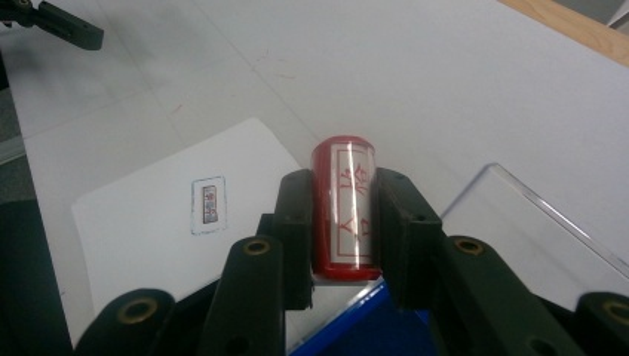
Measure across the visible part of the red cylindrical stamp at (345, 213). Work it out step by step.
Actual size ≈ 4.3 cm
Endpoints: (344, 135), (346, 281)
Size in the image = √((346 − 344)² + (281 − 135)²) = 146 px
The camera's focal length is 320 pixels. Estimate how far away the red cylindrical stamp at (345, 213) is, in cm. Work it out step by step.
Distance from the camera = focal length × actual size / size in the image = 320 × 4.3 / 146 = 9.4 cm
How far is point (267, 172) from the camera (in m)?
0.239
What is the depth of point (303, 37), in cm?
33.9
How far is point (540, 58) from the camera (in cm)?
32.2
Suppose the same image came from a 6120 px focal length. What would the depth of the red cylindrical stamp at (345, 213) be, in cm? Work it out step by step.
Distance from the camera = focal length × actual size / size in the image = 6120 × 4.3 / 146 = 180.2 cm
